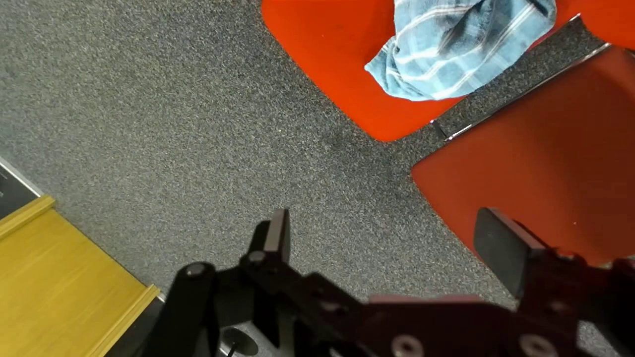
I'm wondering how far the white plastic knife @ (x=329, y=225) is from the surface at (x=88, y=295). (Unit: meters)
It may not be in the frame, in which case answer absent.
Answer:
absent
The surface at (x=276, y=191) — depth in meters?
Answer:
1.58m from the camera.
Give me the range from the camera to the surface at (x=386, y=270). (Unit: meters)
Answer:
The camera is 1.62m from the surface at (x=386, y=270).
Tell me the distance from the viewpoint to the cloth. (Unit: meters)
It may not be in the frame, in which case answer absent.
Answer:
0.56m from the camera.
